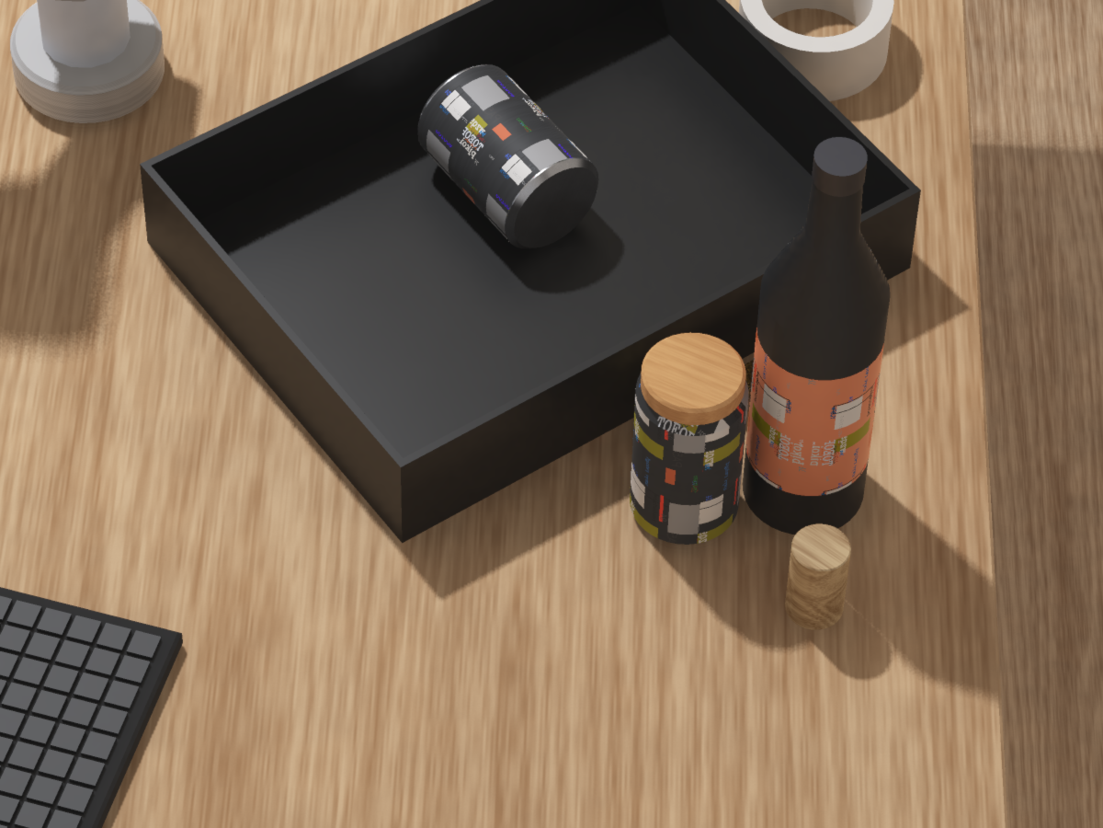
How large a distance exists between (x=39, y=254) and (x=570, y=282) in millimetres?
348

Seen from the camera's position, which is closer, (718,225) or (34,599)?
(34,599)

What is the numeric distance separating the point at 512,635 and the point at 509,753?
86 millimetres

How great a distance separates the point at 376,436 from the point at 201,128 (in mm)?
357

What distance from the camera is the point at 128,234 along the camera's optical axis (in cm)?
247.7

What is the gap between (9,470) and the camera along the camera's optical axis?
2.35 m

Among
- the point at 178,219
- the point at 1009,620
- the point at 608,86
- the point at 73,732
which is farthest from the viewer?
the point at 1009,620

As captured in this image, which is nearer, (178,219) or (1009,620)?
(178,219)

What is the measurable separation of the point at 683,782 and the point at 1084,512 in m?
1.18

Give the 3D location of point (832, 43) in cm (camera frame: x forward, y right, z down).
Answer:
(253.2, 18.8, -24.8)

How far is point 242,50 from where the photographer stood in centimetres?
258.6

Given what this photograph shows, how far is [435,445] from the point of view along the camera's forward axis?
7.458 ft

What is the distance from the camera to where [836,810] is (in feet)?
7.22

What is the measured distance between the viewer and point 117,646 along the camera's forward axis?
2.25 metres

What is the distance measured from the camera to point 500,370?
7.892 ft

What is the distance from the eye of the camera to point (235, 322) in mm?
2396

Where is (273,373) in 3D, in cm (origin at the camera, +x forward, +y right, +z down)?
(238.0, -17.5, -2.5)

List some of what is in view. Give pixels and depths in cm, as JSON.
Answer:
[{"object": "can", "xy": [507, 156], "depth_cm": 242.8}]
